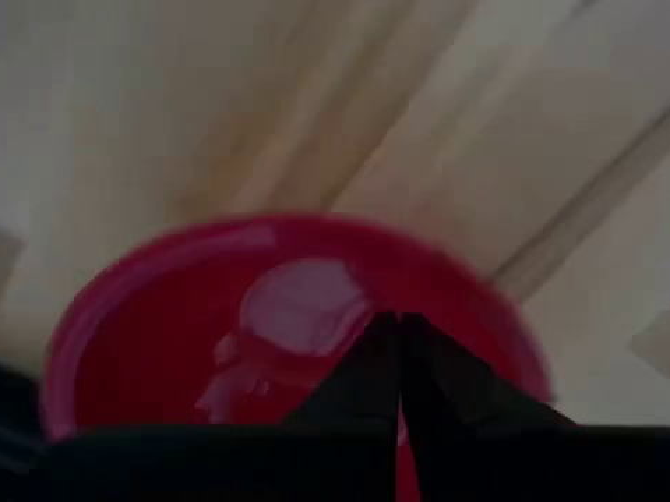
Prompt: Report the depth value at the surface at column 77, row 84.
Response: Roughly 122 millimeters.

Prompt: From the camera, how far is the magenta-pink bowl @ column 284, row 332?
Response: Roughly 139 millimeters.

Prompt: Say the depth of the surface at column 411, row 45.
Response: Roughly 112 millimeters.

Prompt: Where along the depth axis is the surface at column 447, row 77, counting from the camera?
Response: Roughly 115 millimeters.

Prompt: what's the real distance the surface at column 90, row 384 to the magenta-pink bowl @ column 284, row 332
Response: Roughly 54 millimeters.

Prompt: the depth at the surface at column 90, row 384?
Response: Roughly 128 millimeters.

